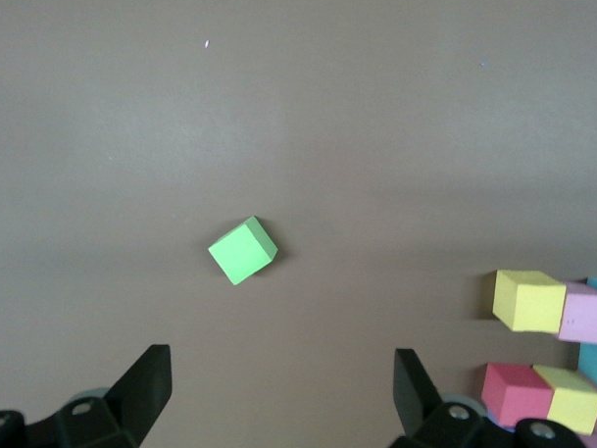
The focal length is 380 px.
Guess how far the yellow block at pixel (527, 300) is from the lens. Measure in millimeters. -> 466 mm.
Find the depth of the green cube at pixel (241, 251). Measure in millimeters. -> 487 mm.
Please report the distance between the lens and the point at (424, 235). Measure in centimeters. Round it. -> 53 cm.
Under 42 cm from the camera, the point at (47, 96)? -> No.
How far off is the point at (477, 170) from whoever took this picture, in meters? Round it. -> 0.51 m.
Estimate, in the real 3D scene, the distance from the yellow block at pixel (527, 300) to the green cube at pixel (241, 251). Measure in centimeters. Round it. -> 37 cm.
